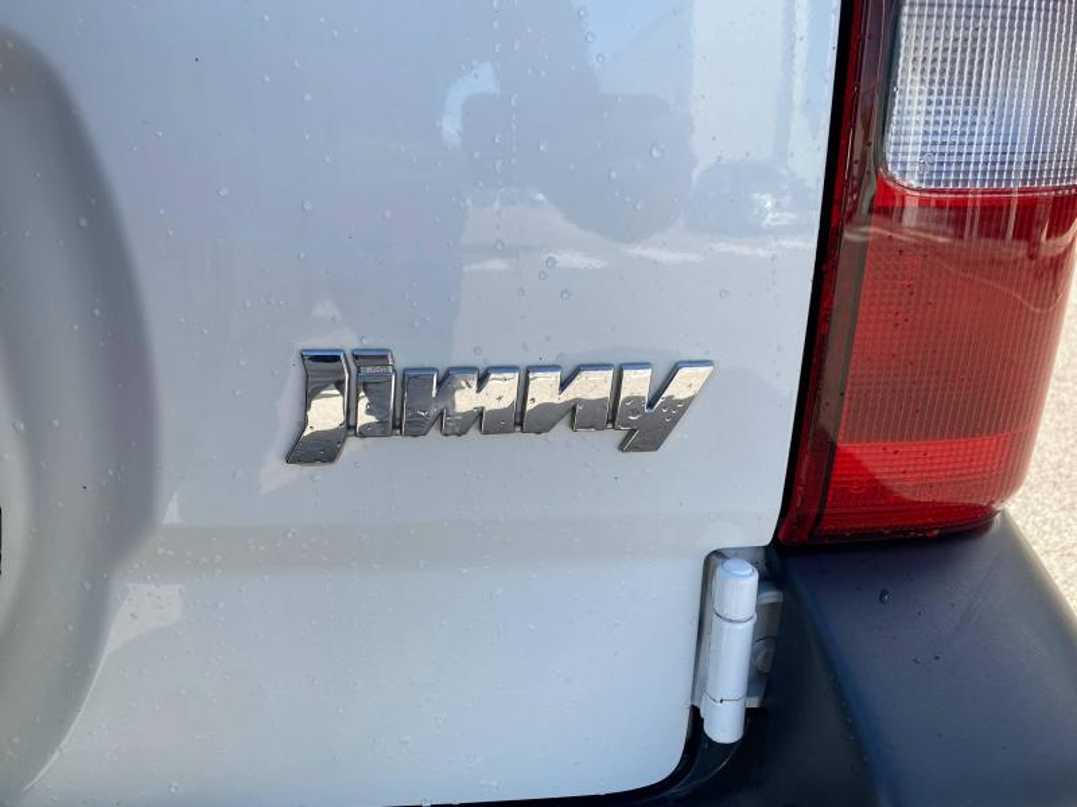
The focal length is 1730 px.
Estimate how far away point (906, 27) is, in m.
0.593
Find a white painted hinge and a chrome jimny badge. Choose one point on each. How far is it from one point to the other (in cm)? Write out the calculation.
White painted hinge: pixel (734, 644), depth ≈ 66.3 cm
Chrome jimny badge: pixel (482, 398), depth ≈ 61.3 cm
Difference in the image plane ≈ 13.4 cm
Depth difference = 66.3 - 61.3 = 5.0 cm
Straight-line distance = sqrt(difference in the image plane^2 + depth difference^2) = sqrt(13.4^2 + 5.0^2) = 14.3 cm
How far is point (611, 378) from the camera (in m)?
0.619
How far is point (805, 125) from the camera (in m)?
0.598
